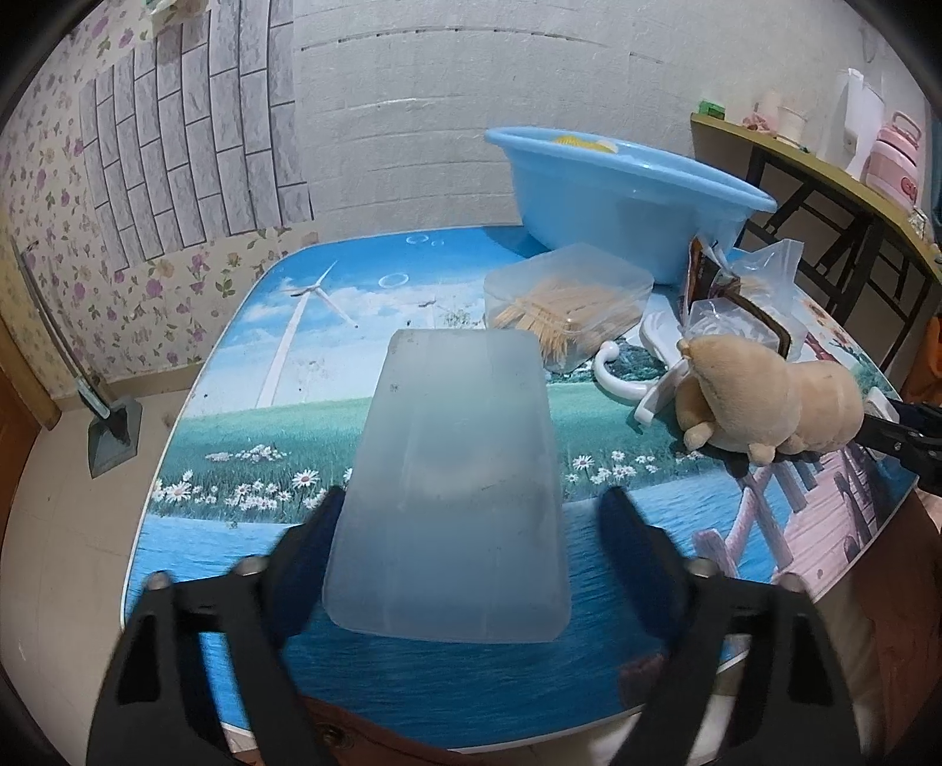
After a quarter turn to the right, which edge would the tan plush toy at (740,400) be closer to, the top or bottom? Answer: bottom
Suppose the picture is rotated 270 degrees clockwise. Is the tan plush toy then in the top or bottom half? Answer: top
